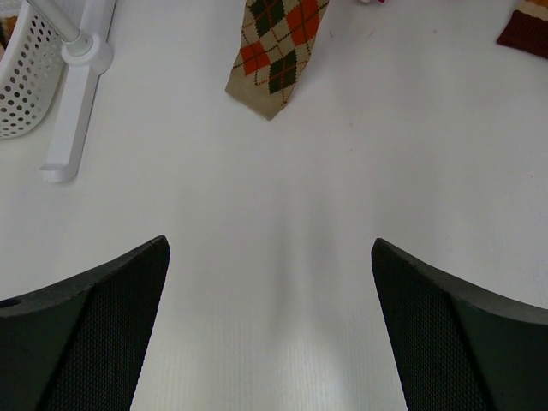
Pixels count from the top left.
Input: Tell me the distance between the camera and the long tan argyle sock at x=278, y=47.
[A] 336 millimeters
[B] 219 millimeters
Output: A
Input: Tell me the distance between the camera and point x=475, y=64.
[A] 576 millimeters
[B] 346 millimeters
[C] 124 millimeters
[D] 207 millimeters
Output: B
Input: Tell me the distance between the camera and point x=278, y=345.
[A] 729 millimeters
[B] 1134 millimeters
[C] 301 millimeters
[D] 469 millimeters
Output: C
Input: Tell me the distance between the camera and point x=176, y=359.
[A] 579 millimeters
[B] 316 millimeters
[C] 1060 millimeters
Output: B
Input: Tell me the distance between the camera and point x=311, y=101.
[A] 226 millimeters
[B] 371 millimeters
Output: B
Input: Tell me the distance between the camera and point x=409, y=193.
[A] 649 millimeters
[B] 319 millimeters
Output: B
